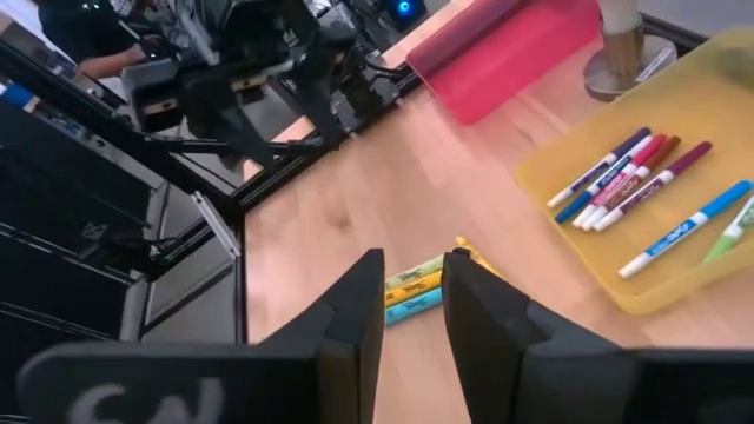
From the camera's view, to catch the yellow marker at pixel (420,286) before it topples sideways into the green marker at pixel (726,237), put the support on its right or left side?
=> Right
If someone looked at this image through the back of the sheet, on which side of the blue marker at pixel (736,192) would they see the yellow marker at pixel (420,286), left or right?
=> Right
